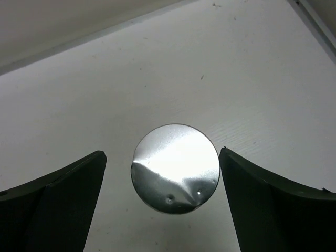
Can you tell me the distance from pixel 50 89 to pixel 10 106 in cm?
6.9

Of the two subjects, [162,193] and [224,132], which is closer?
[162,193]

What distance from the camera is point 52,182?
8.8 centimetres

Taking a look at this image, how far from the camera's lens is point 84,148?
29.4cm

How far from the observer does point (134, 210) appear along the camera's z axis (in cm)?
26.5

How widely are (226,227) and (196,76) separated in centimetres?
21.3

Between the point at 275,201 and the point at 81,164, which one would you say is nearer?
the point at 275,201

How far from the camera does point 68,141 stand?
299mm

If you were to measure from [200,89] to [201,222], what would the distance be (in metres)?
0.18

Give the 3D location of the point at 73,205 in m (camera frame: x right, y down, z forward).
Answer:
(-0.046, 0.038, 0.100)

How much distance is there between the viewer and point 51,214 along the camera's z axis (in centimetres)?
8.2

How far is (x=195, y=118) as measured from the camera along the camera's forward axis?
11.64 inches

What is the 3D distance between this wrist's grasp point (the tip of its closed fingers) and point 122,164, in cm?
15.0

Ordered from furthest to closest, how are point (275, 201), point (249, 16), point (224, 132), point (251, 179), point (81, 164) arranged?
point (249, 16), point (224, 132), point (81, 164), point (251, 179), point (275, 201)

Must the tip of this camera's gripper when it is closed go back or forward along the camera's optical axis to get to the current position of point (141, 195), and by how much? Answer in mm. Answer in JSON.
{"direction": "back", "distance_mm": 23}

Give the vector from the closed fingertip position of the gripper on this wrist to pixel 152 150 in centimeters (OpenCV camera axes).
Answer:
(-0.5, -0.4, -1.5)

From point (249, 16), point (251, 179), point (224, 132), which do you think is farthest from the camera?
point (249, 16)

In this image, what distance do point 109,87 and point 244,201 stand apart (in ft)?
0.90

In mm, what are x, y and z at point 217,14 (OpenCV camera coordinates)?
(83, -192, 347)

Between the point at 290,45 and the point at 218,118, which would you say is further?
the point at 290,45

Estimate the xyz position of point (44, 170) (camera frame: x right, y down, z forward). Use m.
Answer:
(-0.175, 0.060, 0.289)

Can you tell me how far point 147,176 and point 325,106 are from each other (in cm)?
28.8

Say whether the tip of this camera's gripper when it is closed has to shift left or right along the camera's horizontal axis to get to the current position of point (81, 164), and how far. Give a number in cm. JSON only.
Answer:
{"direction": "left", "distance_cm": 4.3}

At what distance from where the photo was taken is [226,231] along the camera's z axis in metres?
0.25

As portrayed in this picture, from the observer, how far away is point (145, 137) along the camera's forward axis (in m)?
0.14

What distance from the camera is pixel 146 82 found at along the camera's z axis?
0.32 m

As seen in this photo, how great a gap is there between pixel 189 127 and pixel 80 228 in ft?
0.28
